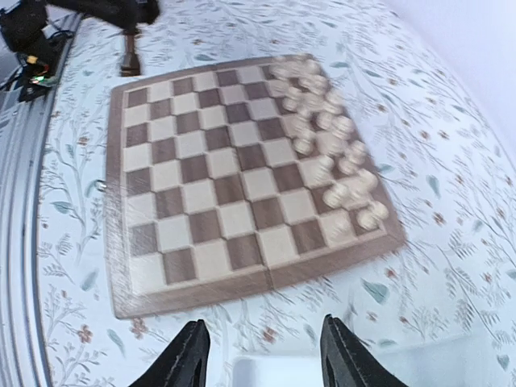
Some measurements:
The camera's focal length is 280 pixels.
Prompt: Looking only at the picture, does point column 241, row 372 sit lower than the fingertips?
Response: Yes.

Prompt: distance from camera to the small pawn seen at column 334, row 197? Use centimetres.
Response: I'd say 24.9 centimetres.

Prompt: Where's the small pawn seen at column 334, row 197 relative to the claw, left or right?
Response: I'd say right.

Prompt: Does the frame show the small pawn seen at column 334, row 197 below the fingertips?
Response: No.

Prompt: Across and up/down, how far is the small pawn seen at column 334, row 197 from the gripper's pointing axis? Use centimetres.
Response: You'd move 6.9 centimetres right and 2.4 centimetres down.

